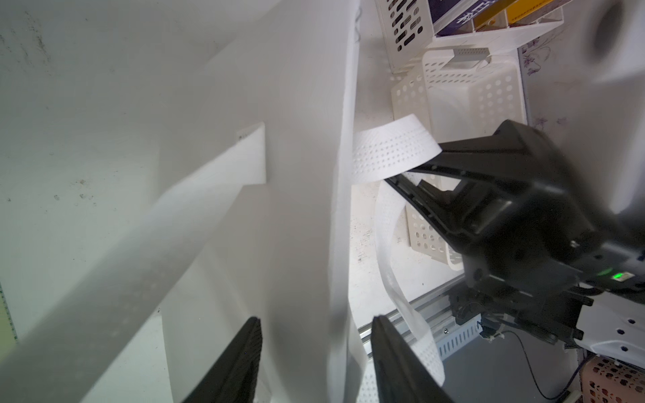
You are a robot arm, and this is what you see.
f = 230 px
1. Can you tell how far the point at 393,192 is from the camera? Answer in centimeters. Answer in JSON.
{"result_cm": 15.9}
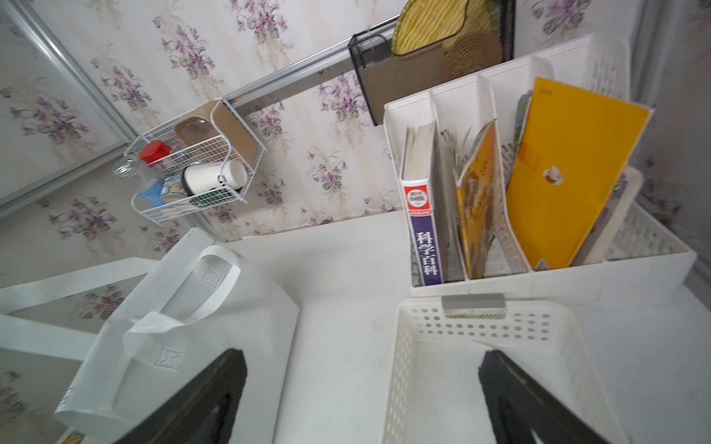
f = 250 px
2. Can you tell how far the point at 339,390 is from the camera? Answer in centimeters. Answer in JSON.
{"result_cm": 39.0}
